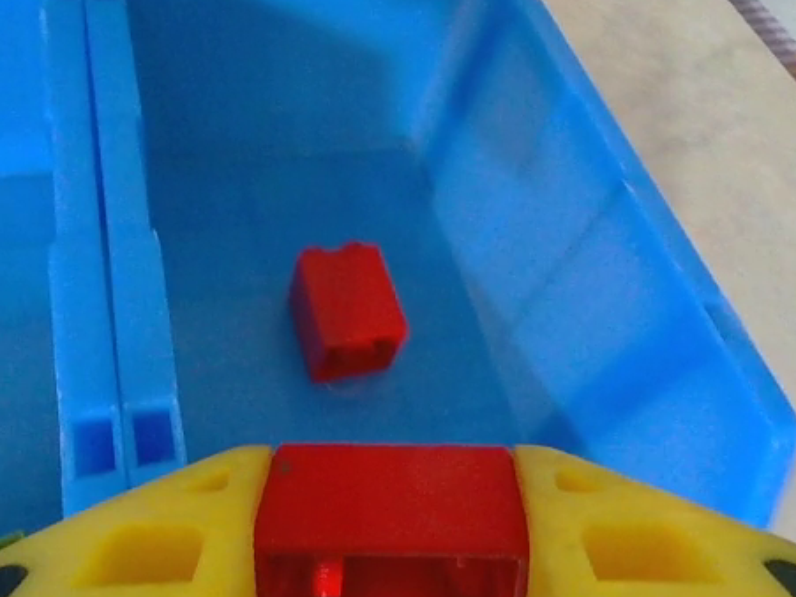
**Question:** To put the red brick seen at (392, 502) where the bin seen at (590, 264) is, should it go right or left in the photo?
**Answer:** right

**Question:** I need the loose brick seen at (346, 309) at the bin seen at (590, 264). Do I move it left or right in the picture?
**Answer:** right

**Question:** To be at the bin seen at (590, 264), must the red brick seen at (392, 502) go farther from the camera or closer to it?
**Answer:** farther

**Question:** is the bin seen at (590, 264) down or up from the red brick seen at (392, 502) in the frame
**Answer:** up

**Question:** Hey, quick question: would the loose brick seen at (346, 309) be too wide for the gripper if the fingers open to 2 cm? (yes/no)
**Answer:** yes

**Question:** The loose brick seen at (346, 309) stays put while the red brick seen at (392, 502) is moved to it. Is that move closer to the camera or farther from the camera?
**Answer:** farther

